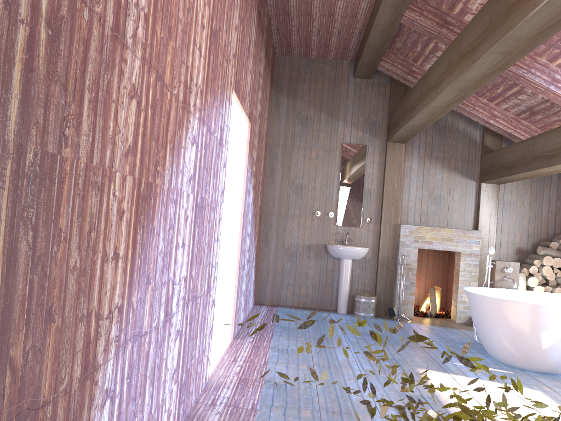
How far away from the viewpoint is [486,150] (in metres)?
6.91

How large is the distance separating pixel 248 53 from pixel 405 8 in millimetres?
1692

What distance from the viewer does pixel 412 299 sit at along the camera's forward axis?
6763mm

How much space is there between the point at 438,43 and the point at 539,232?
324cm

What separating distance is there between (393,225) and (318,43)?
273cm

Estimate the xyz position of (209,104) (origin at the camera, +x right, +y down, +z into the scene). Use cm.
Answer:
(-41, -61, 281)

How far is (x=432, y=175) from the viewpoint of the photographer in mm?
7014

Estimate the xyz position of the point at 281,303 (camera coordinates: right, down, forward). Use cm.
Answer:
(2, 135, 702)

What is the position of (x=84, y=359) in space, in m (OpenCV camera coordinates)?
(-0.56, 0.43, 1.39)

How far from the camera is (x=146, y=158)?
1.79 metres

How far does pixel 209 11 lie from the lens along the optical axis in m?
2.64

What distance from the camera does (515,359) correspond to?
447 centimetres

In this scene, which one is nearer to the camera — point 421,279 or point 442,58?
point 442,58

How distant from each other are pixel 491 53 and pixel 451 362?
2801mm

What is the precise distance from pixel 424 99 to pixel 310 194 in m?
2.49

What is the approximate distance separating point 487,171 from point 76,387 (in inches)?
253

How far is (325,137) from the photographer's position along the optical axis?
7072mm

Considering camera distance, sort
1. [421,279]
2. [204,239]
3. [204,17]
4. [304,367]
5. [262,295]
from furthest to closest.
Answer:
[421,279], [262,295], [304,367], [204,239], [204,17]

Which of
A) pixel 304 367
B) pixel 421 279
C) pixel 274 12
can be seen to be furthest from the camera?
pixel 421 279

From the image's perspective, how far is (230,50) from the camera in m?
3.37

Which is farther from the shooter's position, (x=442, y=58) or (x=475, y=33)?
(x=442, y=58)

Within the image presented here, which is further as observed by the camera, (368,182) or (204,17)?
(368,182)

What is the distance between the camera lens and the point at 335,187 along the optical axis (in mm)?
7045
